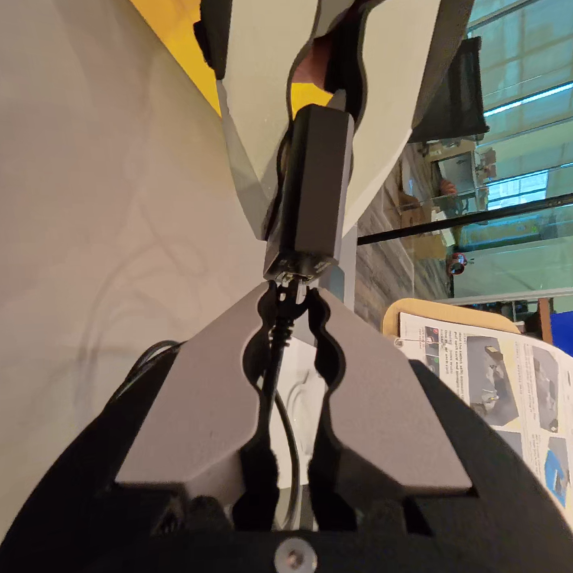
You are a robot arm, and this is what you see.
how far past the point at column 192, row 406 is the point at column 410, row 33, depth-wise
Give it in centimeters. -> Depth-wise, the point at column 410, row 33 exceeds the point at column 192, row 406 by 5.4cm.
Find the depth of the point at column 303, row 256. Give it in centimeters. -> The z-distance from the camera to the point at column 303, row 256 is 11.5cm.
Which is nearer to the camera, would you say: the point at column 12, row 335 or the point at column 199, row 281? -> In the comparison between the point at column 12, row 335 and the point at column 199, row 281, the closer to the camera is the point at column 12, row 335.
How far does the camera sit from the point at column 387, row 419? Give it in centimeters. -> The camera sees the point at column 387, row 419 at a depth of 7.3cm.
